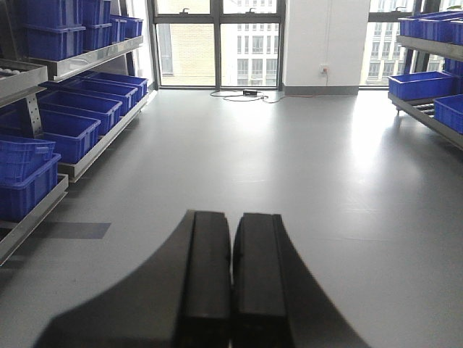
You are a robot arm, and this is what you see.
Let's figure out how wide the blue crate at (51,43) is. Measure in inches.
roughly 5.8 inches
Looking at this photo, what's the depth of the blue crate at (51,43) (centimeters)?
Around 173.6 centimeters.
